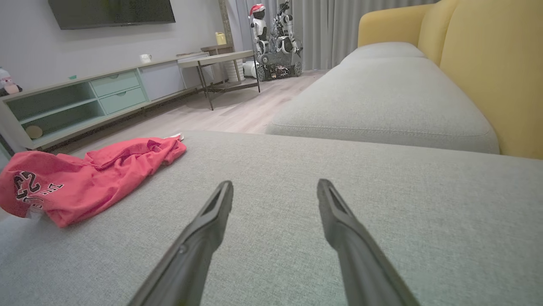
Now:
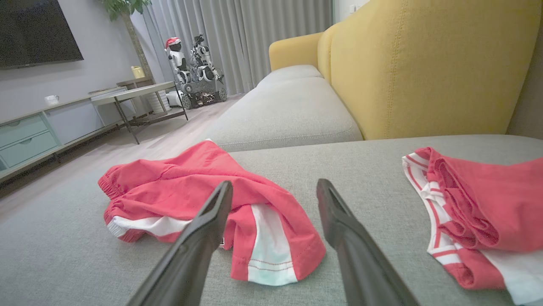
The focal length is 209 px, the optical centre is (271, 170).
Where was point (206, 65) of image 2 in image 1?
[286, 36]
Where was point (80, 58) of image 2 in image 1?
[173, 20]
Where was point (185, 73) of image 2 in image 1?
[264, 43]
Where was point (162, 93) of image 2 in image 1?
[239, 62]
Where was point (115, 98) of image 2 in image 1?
[198, 63]
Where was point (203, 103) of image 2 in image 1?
[277, 76]
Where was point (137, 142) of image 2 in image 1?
[212, 108]
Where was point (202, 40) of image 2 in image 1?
[287, 7]
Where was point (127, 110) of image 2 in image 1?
[206, 76]
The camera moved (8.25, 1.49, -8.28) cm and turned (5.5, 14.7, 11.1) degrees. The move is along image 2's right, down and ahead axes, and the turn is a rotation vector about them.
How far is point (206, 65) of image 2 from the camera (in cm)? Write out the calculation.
Match in image 1: (286, 36)
Lens distortion: small
Corrected for the turn = (286, 36) rotated by (-5.5, -14.7, -11.1) degrees = (209, 64)
Shift in x = 209 - 206 = 3 px, too small to triangulate
Depth ≈ 324.3 cm
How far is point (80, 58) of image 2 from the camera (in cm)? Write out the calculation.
Match in image 1: (173, 20)
Lens distortion: too large to triangulate
Depth ≈ 224.4 cm
